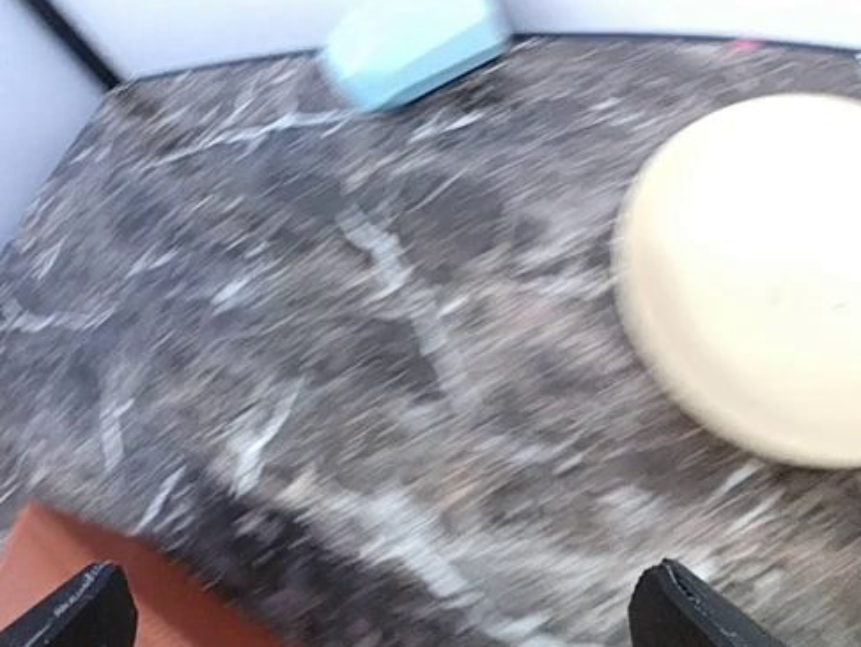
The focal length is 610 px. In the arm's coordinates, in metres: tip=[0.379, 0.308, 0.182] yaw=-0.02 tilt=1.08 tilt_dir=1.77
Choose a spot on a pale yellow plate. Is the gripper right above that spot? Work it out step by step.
Pale yellow plate: pixel (789, 241)
Where the gripper would land: (538, 629)
Offset right in the image ~ 0.153 m
Offset up in the image ~ 0.156 m
Image right, in the arm's axes = (cos(yaw), sin(yaw)) = (cos(-0.02), sin(-0.02)) = (1.000, -0.020)
Image up, in the arm's axes = (-sin(yaw), cos(yaw)) = (0.020, 1.000)
Move = offset right * image right + offset up * image up = 0.153 * (1.000, -0.020) + 0.156 * (0.020, 1.000) = (0.156, 0.153) m
Target = tip + move = (0.379, 0.308) + (0.156, 0.153) = (0.535, 0.461) m
Distance to move = sqrt(0.156**2 + 0.153**2) = 0.219 m
Lined up (within 0.02 m)? 0.219 >= 0.02, so no
